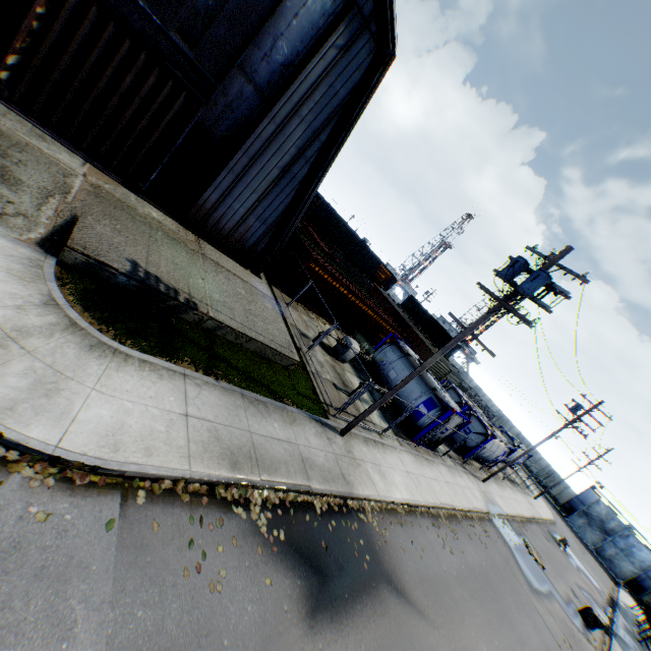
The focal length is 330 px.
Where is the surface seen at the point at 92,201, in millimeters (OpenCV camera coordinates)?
(-7110, -3764, 9914)

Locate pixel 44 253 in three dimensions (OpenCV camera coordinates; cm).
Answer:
(-662, -169, 766)

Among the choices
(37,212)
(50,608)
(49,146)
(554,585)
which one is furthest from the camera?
(554,585)

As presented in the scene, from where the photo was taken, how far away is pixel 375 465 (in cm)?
1291

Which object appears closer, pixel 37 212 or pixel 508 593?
pixel 37 212

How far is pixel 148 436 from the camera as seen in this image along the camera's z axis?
20.7ft

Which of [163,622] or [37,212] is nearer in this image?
[163,622]

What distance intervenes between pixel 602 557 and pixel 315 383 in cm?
5699

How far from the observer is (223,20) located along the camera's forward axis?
35.1 ft

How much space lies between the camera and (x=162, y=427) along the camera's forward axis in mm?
6703

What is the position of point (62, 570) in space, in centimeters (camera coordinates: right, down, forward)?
(-344, 320, 426)

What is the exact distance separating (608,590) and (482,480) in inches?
967

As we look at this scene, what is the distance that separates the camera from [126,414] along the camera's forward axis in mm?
6309

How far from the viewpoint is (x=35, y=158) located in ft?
30.4

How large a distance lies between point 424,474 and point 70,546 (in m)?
15.2

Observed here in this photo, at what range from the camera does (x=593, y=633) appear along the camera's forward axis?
19344 millimetres

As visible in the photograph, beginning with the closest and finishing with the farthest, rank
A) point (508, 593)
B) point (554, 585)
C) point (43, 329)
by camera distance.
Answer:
point (43, 329) < point (508, 593) < point (554, 585)

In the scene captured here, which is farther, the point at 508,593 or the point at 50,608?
the point at 508,593

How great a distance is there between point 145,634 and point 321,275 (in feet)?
58.5

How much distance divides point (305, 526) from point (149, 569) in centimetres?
397

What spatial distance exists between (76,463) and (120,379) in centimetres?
198

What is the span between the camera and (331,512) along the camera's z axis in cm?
916

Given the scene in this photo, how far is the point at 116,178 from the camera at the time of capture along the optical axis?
12.3 meters
